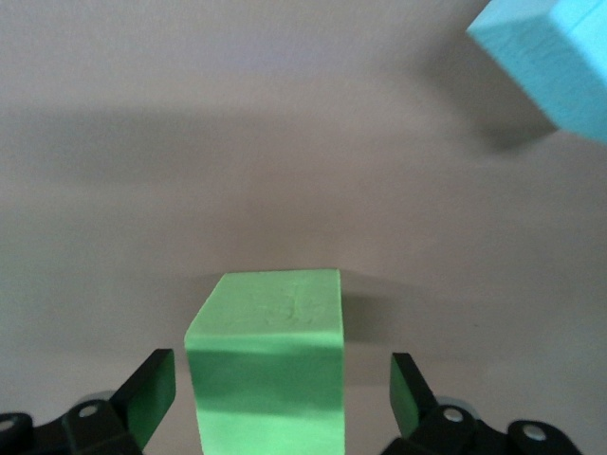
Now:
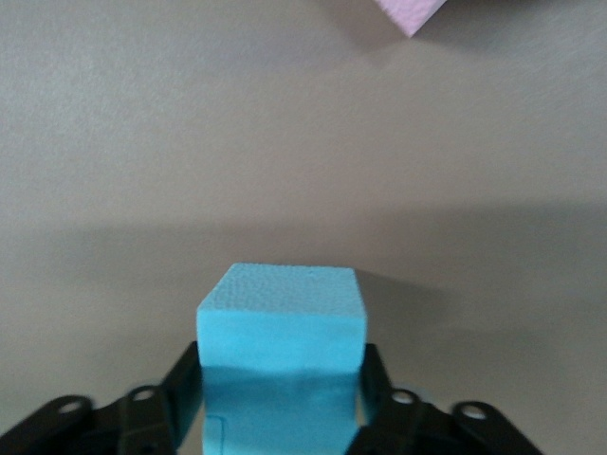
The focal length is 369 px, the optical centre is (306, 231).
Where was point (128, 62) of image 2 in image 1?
out of view
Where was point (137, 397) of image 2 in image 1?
on the gripper
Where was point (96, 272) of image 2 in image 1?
[115, 62]
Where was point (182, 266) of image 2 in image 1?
[222, 62]
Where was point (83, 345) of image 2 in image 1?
[101, 155]
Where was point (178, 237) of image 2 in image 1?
[220, 20]
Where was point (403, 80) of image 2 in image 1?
out of view
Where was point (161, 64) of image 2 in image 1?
out of view
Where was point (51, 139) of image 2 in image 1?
out of view
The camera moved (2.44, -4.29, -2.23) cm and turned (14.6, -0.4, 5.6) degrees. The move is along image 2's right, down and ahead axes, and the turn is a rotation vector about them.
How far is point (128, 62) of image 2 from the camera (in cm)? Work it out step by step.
In image 1: out of view, so can't triangulate
Estimated depth ~ 16.6 cm
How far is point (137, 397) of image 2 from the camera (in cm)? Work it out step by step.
In image 1: it moves with the camera, so can't triangulate
Estimated depth ~ 11.0 cm
